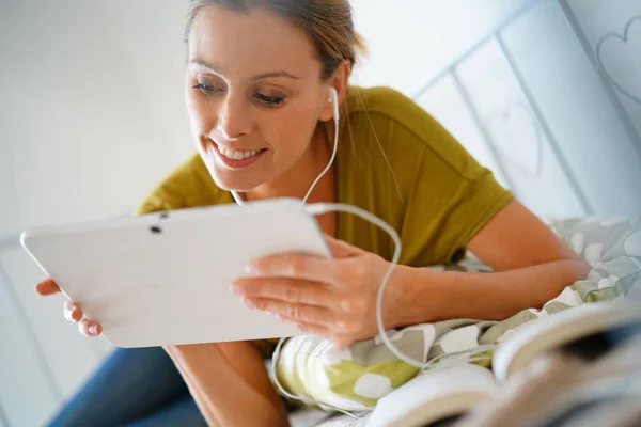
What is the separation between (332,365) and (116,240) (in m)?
0.24

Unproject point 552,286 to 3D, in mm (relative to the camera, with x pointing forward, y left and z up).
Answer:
(706, -290, -91)

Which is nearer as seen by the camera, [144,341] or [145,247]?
[145,247]

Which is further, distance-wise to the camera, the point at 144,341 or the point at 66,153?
the point at 66,153

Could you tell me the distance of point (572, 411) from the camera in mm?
262

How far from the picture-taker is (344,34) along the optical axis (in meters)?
0.82

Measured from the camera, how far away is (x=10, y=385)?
57.2 inches

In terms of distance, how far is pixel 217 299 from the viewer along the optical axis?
583mm

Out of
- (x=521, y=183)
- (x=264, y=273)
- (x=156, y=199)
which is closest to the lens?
(x=264, y=273)

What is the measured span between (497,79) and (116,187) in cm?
109

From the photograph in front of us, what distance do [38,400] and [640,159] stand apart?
151 centimetres

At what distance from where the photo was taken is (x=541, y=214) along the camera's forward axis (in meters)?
1.16

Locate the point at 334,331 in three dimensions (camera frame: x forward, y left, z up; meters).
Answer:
(0.57, -0.01, -0.12)

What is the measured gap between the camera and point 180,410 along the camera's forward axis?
98 centimetres

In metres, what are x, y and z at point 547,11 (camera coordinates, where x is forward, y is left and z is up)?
(0.95, -0.38, 0.34)

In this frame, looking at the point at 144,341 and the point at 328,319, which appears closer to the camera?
the point at 328,319

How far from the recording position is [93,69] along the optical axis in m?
1.61

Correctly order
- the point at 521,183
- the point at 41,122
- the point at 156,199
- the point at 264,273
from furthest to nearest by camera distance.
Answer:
the point at 41,122
the point at 521,183
the point at 156,199
the point at 264,273

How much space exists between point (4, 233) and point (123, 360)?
65 centimetres

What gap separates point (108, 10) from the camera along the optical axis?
1.63m

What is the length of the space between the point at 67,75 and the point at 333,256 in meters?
1.30

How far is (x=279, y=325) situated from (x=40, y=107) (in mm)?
1203

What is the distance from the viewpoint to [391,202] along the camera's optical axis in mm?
881
